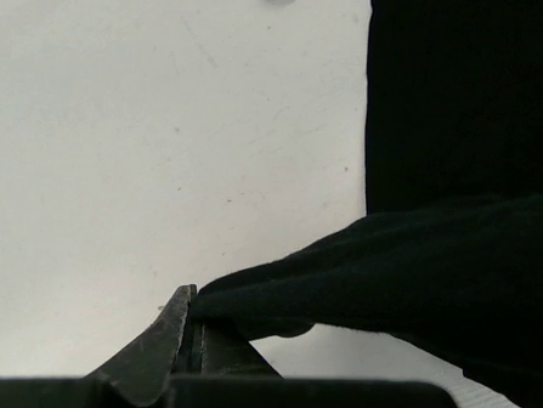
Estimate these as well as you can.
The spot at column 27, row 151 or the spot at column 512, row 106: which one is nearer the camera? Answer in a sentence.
The spot at column 512, row 106 is nearer.
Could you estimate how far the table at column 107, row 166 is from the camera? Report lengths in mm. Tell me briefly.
Roughly 430mm.
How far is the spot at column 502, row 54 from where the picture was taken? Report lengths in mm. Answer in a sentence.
That's 348mm.
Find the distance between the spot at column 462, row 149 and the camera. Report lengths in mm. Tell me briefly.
About 343mm.
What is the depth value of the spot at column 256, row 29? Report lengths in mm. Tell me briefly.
Roughly 411mm from the viewpoint.
